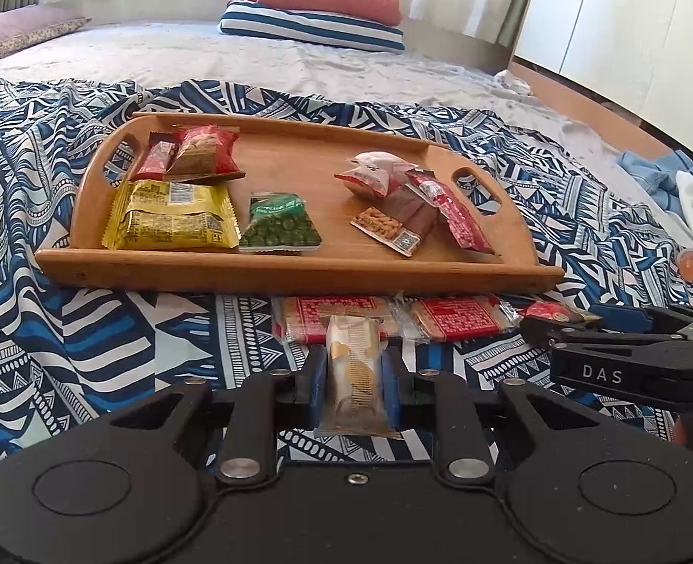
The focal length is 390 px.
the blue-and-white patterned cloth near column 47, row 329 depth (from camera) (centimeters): 15
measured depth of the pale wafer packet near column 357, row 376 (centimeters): 13
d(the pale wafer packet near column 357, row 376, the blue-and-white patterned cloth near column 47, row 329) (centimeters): 16
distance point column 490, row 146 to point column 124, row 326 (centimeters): 52
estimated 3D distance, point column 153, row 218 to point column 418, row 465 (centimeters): 22
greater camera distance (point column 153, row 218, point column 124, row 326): point column 153, row 218
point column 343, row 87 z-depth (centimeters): 67
